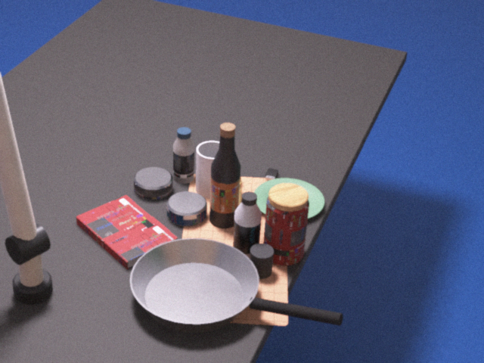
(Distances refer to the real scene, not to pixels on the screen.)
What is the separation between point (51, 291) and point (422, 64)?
2.73 metres

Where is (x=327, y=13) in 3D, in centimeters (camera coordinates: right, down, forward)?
(42.4, -83.8, 441.1)

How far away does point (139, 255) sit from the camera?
1.73 metres

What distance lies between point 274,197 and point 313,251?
3.986 ft

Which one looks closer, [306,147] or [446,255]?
[306,147]

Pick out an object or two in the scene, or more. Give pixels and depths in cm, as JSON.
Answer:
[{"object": "can", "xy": [153, 183], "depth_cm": 190.9}, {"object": "cylinder", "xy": [262, 259], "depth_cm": 169.6}]

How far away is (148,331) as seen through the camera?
159.3 centimetres

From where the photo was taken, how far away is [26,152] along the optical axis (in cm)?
204.6

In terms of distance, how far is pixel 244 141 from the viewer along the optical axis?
2131 mm

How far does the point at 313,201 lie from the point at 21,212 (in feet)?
2.17

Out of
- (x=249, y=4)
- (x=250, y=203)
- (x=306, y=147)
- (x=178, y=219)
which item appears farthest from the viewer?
(x=249, y=4)

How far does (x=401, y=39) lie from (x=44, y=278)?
2.92m

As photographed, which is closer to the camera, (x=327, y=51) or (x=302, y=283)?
(x=327, y=51)

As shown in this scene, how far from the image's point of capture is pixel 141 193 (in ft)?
6.27

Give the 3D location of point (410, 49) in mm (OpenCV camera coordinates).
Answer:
(783, -614, 4122)

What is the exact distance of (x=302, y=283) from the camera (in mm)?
2744

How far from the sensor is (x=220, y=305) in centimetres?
165.0

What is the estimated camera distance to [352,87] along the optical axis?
93.55 inches
